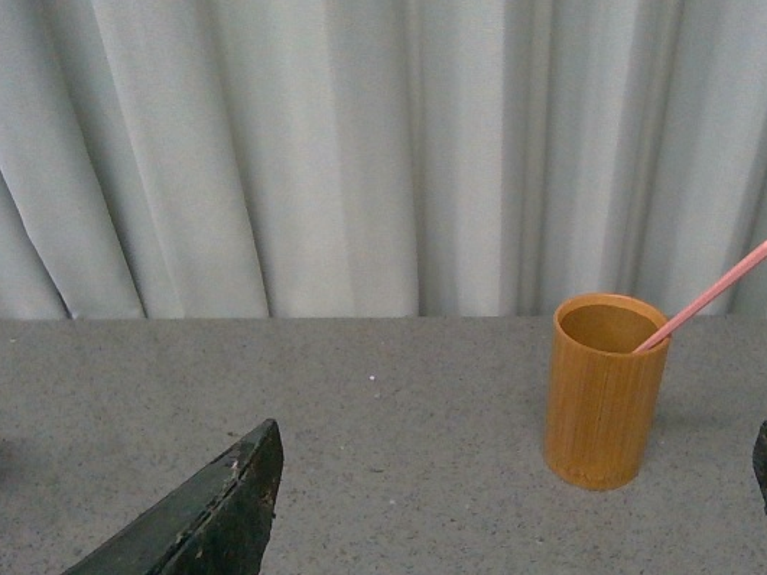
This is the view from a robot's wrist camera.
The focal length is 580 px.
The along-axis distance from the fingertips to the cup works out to 232 mm.
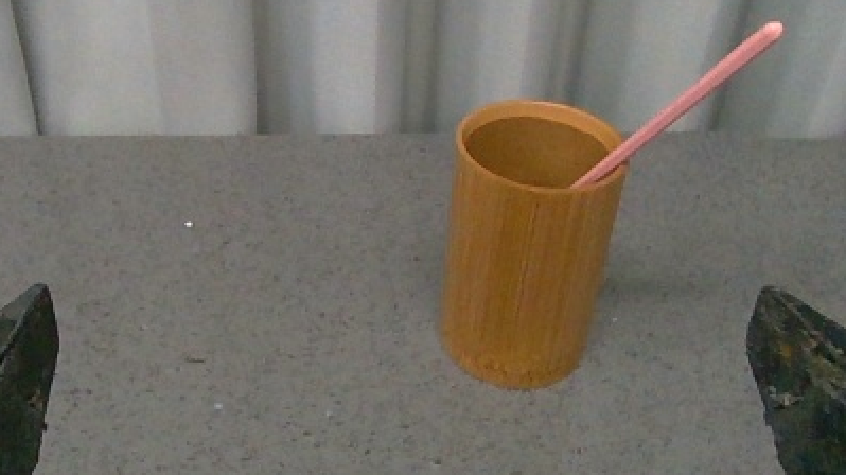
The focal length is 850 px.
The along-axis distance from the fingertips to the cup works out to 232 mm.
